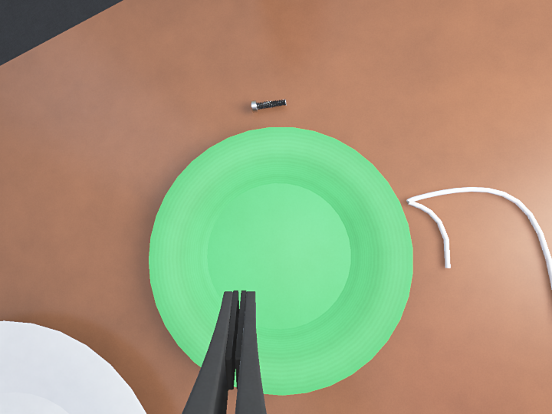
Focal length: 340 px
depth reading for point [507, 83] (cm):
26.6
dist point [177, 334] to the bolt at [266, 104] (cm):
18.8
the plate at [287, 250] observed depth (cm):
26.2
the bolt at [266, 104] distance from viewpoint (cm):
27.6
